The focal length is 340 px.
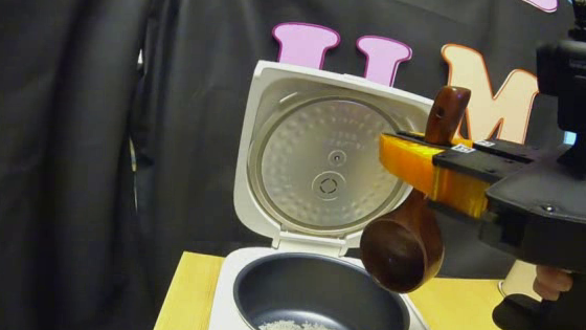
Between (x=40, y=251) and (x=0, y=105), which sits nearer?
(x=0, y=105)

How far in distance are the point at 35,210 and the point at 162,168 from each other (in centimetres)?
28.9

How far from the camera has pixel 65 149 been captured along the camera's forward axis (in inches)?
18.91

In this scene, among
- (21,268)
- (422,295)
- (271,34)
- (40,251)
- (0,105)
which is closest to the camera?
(0,105)

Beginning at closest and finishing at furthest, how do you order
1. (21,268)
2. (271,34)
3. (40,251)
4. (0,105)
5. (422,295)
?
(0,105)
(21,268)
(40,251)
(422,295)
(271,34)

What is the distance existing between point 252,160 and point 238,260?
13.1cm

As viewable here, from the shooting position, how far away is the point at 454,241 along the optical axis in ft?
2.639

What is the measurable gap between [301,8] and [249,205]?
0.544 metres

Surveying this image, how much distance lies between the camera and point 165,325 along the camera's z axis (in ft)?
1.277

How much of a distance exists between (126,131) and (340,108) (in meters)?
0.459

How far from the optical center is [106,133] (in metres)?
0.548

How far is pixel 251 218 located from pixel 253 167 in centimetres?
7.5

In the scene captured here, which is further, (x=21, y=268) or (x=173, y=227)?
(x=173, y=227)

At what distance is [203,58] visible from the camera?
650mm

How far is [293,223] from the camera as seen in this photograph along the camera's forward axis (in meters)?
0.411

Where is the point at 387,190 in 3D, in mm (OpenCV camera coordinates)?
(117, 33, 401)

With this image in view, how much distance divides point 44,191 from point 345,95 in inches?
19.20

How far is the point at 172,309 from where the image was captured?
429 millimetres

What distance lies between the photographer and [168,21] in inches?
23.86

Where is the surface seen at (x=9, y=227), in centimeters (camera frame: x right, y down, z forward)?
(-41.3, 8.8, 35.1)

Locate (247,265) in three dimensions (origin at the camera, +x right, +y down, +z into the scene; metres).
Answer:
(-0.050, 0.125, 0.349)

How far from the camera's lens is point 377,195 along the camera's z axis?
0.403 meters

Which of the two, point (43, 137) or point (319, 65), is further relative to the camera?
point (319, 65)
